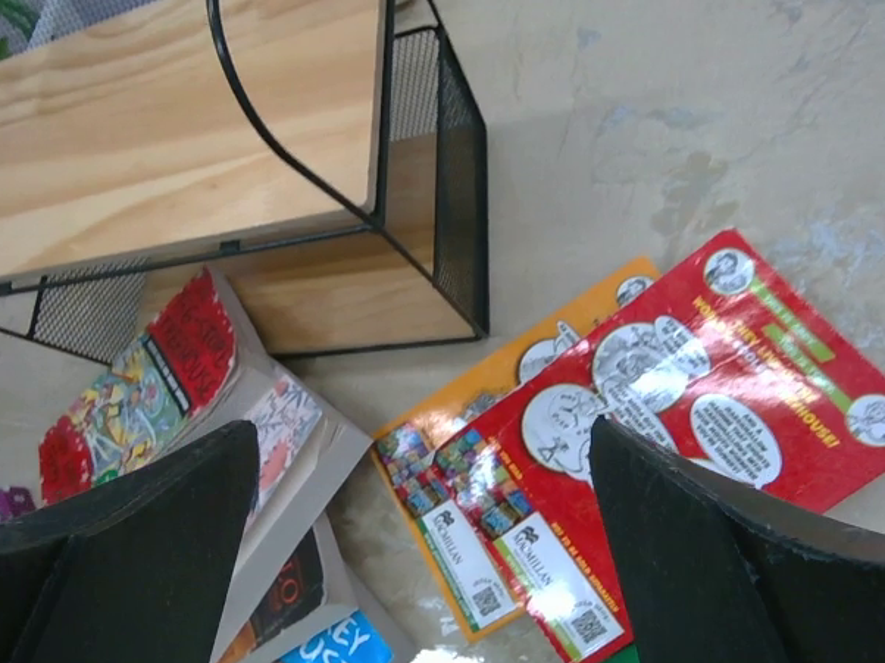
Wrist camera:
what's the forward distance to the wooden board at x=109, y=143 from the fingertips along the approach axis 190mm
From the wrist camera view, how far is the red book at x=719, y=366 from the fingertips? 193mm
Do I correct left or right to get aligned with the wooden board at x=109, y=143? left
how far till the fingertips are even with the orange book at x=475, y=588 23mm
Does the orange book at x=475, y=588 lie left or right of the jaws? right
